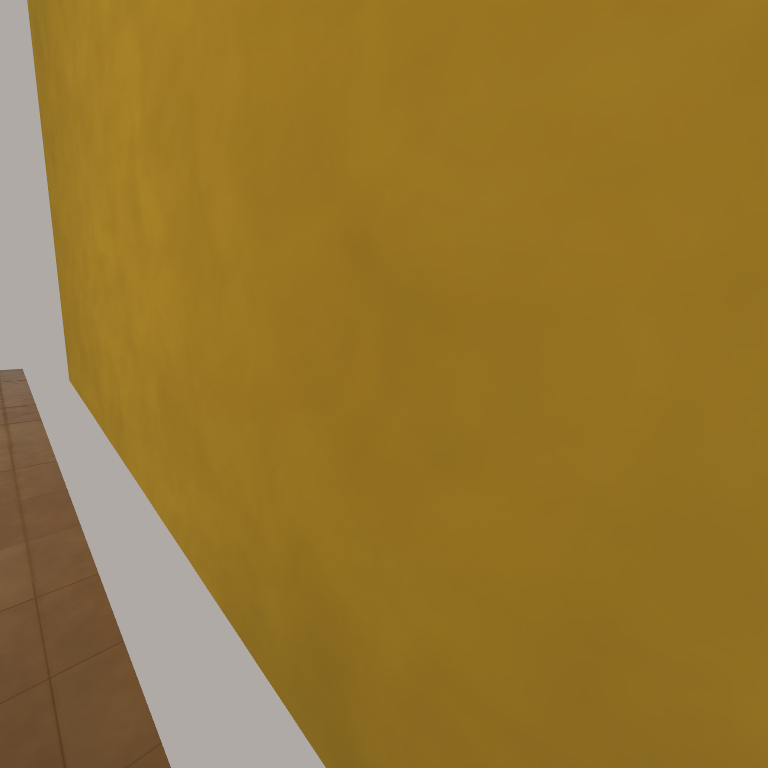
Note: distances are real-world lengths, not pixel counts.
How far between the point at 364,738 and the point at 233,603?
577 millimetres

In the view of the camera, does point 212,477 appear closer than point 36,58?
Yes

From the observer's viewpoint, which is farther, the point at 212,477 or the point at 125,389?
the point at 125,389

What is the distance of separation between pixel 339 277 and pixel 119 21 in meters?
1.45

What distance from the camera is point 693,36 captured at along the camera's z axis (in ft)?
0.99

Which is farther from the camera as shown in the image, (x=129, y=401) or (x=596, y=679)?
(x=129, y=401)

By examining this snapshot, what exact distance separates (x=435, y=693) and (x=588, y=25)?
2.819ft

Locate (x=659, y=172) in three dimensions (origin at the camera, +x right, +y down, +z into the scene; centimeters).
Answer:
(24.0, -18.4, 32.6)

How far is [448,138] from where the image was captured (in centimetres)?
46.2

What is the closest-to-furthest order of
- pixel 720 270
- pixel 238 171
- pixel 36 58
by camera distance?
pixel 720 270 → pixel 238 171 → pixel 36 58

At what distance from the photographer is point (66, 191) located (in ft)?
7.38

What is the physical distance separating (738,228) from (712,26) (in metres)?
0.16

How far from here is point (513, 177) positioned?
41.3 cm

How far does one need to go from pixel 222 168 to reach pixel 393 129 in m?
0.55

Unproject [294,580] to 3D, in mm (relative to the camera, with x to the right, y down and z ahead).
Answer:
(-205, 449, 856)

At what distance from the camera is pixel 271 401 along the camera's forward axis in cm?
83.6

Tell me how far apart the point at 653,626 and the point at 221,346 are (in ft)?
3.24

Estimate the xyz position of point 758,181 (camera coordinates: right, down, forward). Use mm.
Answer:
(286, -155, 286)

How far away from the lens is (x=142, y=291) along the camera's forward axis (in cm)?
141.4

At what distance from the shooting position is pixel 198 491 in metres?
1.24

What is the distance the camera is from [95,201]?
176.9 centimetres

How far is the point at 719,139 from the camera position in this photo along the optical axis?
298mm

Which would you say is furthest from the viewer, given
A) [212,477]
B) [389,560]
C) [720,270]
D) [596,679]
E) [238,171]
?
[212,477]
